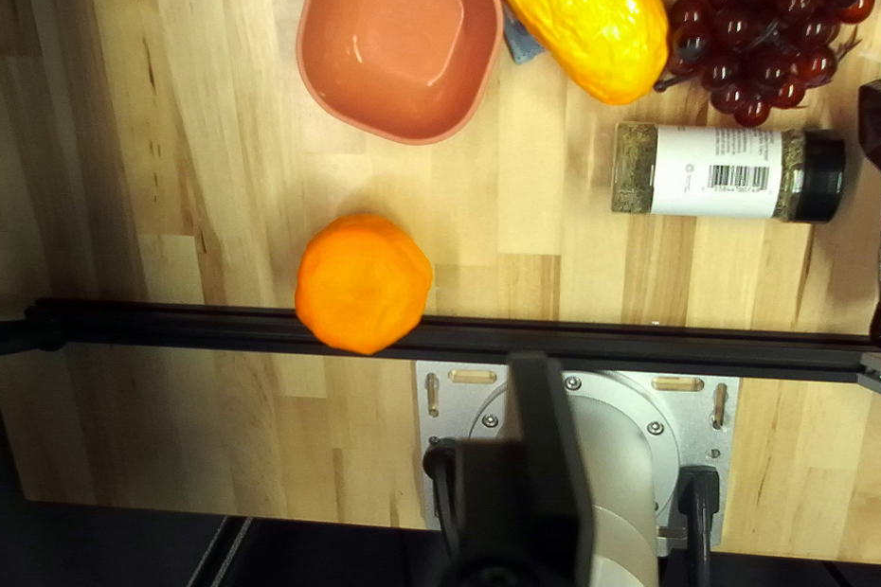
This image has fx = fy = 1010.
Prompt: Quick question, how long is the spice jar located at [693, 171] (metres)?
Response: 0.107 metres

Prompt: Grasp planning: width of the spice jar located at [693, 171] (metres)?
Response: 0.041 metres

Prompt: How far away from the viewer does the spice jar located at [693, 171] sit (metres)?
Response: 0.473 metres

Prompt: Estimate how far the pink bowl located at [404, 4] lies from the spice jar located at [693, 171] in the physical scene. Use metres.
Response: 0.162 metres

